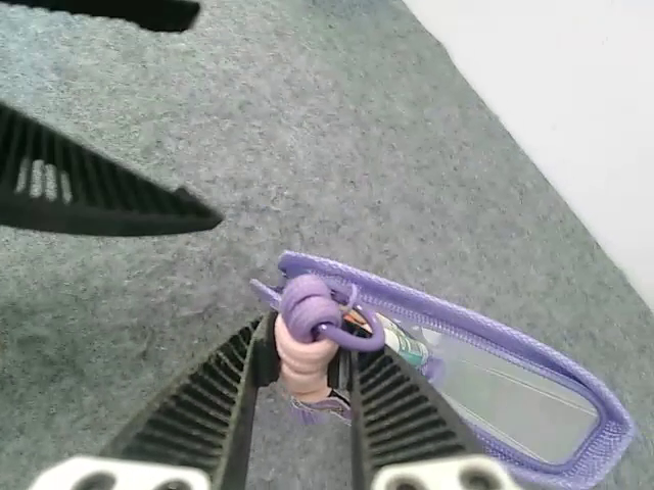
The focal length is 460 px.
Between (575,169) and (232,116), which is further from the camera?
(575,169)

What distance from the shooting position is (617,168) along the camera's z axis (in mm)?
448

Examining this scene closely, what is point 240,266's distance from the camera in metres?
0.335

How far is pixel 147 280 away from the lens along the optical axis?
308mm

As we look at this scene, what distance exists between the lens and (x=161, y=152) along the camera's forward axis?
0.354m

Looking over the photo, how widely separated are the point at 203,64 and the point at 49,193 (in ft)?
1.100

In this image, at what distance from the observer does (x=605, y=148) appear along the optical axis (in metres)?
0.450

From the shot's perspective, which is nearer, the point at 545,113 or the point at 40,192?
the point at 40,192

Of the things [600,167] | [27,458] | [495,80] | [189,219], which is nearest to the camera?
[189,219]

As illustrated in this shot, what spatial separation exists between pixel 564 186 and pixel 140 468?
0.512 metres

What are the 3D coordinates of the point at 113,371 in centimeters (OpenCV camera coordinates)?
(-13.3, 7.5, 27.7)

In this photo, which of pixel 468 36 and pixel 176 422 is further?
pixel 468 36

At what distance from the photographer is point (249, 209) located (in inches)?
14.10

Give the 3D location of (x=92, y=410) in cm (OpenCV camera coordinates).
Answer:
(-14.0, 9.4, 26.5)

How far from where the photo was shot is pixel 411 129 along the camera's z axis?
0.464 m

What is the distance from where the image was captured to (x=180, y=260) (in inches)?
12.65

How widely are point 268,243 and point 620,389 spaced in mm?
334

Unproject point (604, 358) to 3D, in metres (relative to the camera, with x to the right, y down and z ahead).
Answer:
(0.241, 0.102, 0.417)

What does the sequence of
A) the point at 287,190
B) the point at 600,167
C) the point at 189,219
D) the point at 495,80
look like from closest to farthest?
1. the point at 189,219
2. the point at 287,190
3. the point at 600,167
4. the point at 495,80

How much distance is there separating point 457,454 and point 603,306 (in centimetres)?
43.6

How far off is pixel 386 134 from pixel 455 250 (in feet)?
0.431

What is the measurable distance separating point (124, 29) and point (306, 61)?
16.2 cm

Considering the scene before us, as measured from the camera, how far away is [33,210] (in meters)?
0.106
